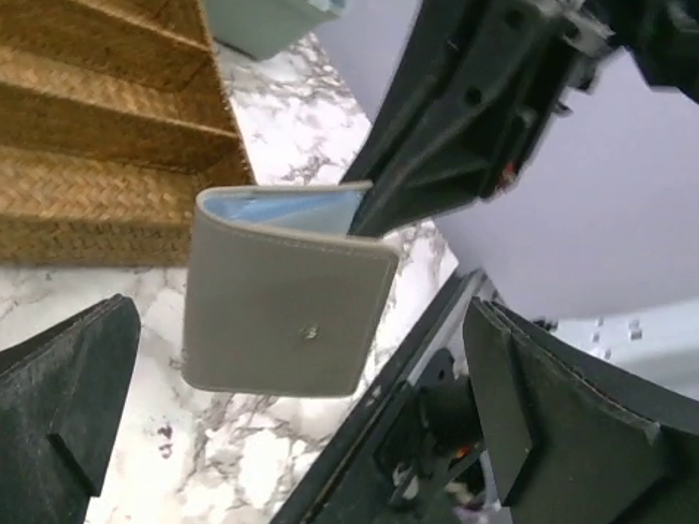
<question>Forward distance along the tool axis, fingertips to the card holder at pixel (287, 291)?</question>
<answer>3.6 cm</answer>
<question>Give the horizontal offset in the image from the fingertips to the card holder at pixel (287, 291).</question>
<answer>0.7 cm left</answer>
